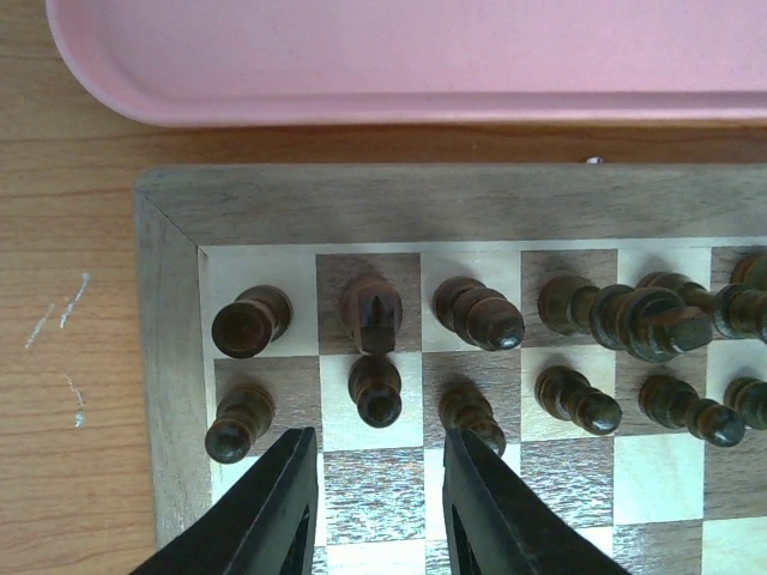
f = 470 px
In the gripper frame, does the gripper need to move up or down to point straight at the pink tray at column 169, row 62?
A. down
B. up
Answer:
B. up
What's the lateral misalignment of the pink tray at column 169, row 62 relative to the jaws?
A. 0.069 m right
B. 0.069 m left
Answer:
B. 0.069 m left
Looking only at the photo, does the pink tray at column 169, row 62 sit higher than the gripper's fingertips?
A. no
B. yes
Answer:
B. yes
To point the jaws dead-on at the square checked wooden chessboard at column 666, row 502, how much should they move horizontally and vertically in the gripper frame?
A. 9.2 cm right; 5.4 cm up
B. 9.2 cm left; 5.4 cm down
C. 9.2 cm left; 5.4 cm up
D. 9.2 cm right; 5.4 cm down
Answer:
D. 9.2 cm right; 5.4 cm down
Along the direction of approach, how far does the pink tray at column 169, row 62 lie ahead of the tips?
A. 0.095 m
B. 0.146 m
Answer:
A. 0.095 m
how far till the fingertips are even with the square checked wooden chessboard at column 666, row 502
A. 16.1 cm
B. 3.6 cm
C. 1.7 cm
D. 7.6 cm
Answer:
B. 3.6 cm
